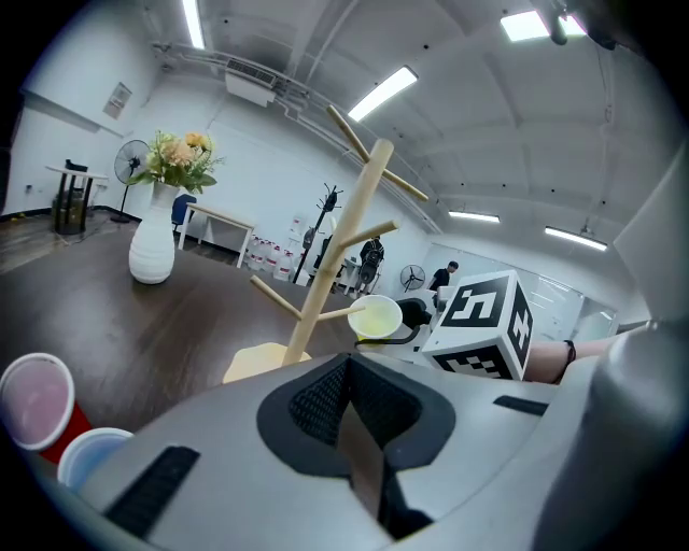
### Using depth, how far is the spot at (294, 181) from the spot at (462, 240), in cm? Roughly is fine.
454 centimetres

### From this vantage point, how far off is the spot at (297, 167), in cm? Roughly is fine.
271 centimetres

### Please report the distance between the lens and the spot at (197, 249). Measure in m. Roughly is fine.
2.13 metres

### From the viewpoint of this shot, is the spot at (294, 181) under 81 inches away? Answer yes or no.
No

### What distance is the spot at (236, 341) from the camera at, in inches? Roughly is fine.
9 inches

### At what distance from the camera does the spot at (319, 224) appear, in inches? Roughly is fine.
86 inches

